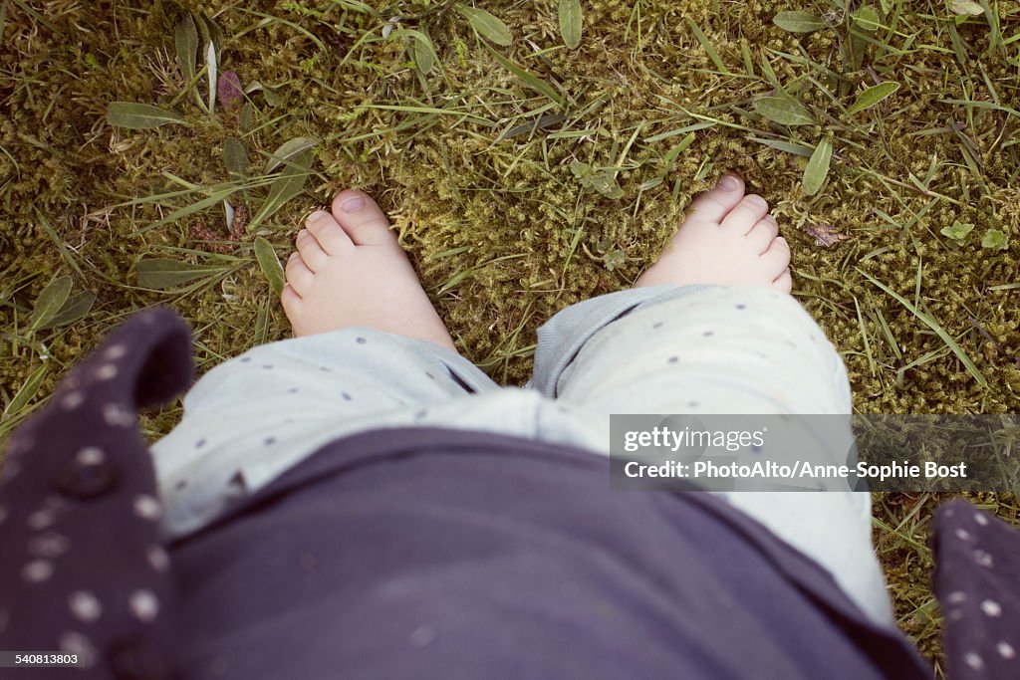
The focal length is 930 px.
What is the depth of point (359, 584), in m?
0.26
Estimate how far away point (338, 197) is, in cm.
44.9
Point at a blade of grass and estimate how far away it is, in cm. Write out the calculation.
Position in the image: (933, 328)
Edge pixels: (855, 267), (987, 381)
Size in pixels = sqrt((987 - 855)^2 + (381 - 267)^2) = 174 px
Actual size ≈ 8.3 cm
Distance from the camera = focal length * actual size / size in pixels = 930 * 8.3 / 174 = 44.4 cm
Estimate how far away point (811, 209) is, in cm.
44.8
